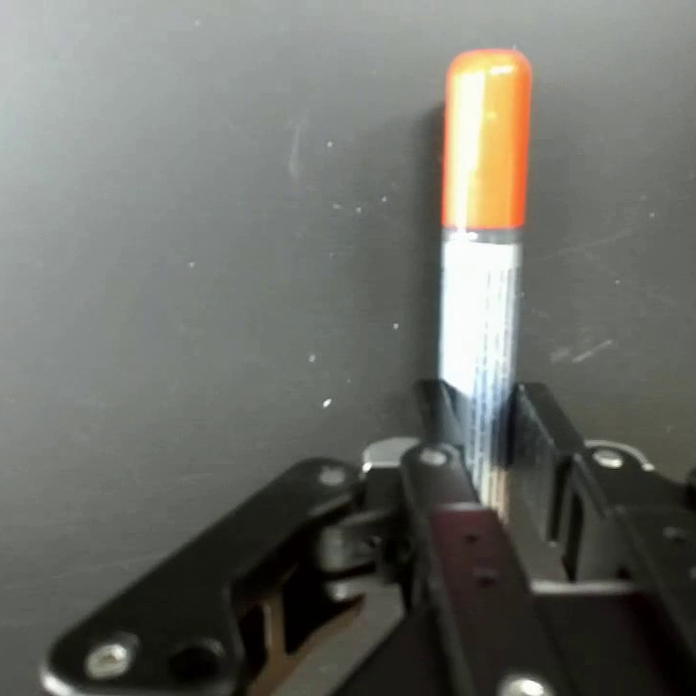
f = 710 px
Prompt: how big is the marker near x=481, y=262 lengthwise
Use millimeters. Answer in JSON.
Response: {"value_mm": 91}

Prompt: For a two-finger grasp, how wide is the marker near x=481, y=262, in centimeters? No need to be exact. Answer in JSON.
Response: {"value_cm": 2}

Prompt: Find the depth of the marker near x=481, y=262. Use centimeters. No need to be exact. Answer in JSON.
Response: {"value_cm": 16}

